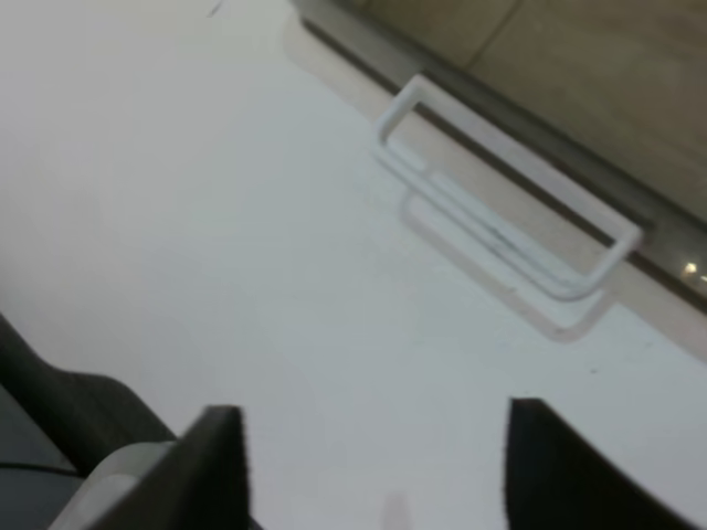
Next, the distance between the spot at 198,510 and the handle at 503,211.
approx. 19.3 cm

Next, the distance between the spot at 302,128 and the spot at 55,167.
approx. 13.1 cm

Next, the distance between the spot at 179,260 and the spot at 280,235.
approx. 4.9 cm

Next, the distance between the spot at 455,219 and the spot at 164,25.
approx. 18.0 cm

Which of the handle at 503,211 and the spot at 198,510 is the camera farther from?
the handle at 503,211

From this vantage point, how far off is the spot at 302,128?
approx. 29.3 cm

